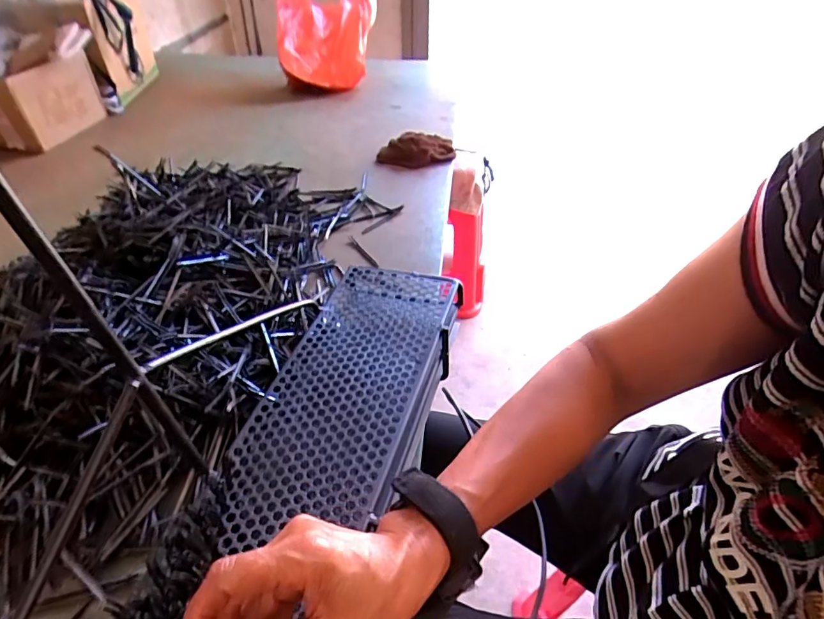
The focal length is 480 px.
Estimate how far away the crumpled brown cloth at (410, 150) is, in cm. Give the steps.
Opposite edges: (377, 152), (455, 152)
Physical size ≈ 15.6 cm
Apparent size = 455 - 377 = 78 px
Distance from the camera = focal length × physical size / apparent size = 480 × 15.6 / 78 = 96.0 cm
